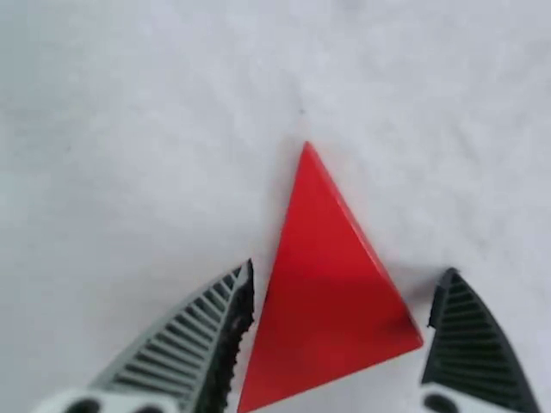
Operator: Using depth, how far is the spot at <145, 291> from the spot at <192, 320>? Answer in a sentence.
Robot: In the real scene, the spot at <145, 291> and the spot at <192, 320> are separated by 4.1 cm, point to point.
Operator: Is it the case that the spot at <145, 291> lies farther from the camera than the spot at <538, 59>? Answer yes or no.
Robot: yes
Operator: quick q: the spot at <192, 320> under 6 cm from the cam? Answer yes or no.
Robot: no
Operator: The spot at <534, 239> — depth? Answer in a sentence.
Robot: From the viewpoint of this photo, the spot at <534, 239> is 10.4 cm away.
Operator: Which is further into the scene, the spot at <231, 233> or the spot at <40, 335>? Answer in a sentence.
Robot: Of the spot at <231, 233> and the spot at <40, 335>, the one with the larger depth is the spot at <40, 335>.
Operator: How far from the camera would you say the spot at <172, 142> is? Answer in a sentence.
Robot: In this image, the depth of the spot at <172, 142> is roughly 10.9 cm.
